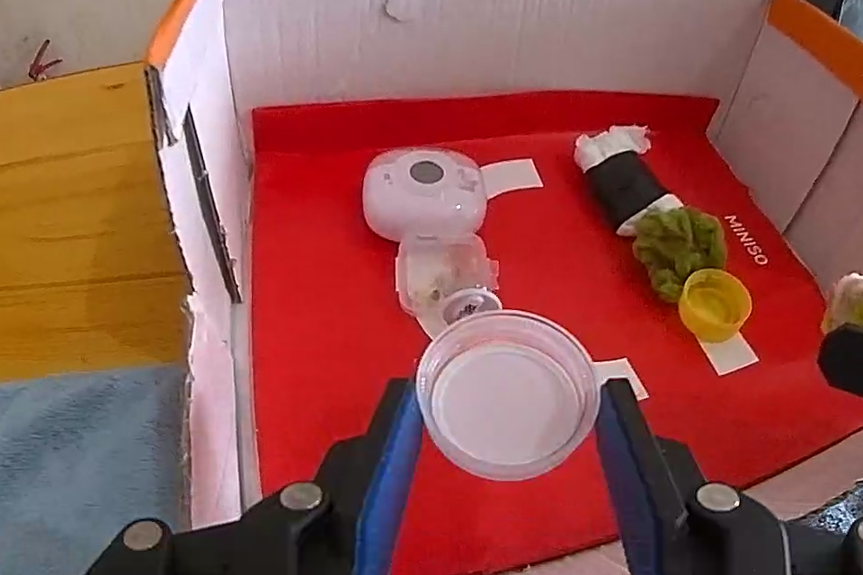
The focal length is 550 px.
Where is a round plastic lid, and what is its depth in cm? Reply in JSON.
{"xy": [509, 391], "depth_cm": 12.9}
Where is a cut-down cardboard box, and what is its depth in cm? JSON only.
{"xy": [819, 127], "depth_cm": 24.5}
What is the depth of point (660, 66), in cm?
27.9
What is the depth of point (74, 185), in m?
0.223
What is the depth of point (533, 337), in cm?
13.5
